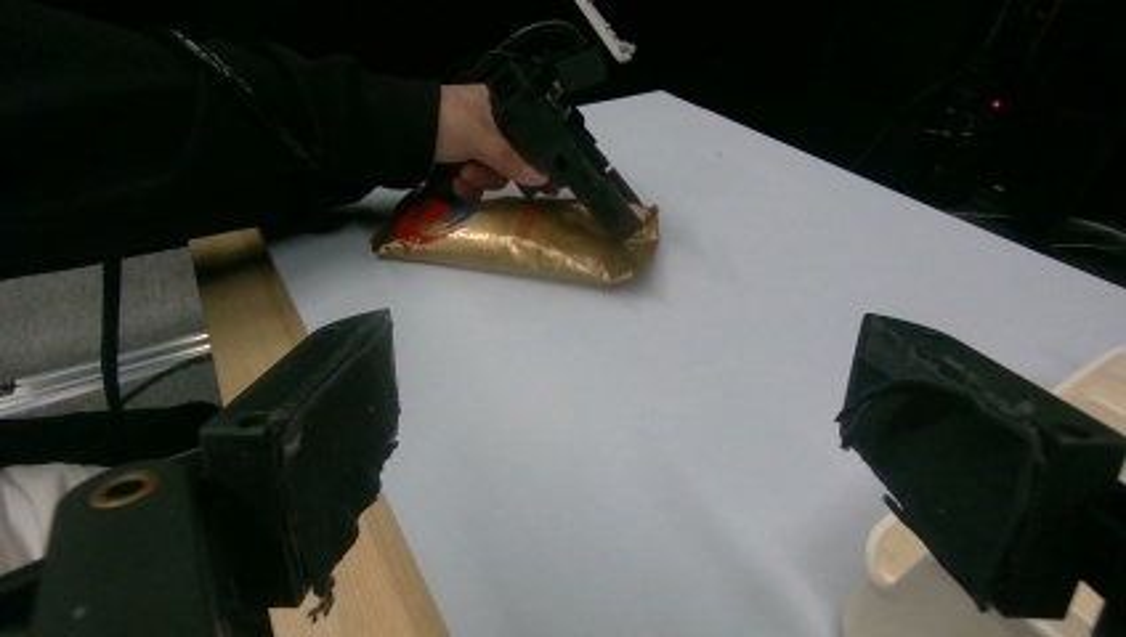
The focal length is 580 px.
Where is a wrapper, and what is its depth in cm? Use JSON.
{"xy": [511, 234], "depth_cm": 39.1}
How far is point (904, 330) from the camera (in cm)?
8.5
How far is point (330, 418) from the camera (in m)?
0.070
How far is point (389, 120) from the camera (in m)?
0.377
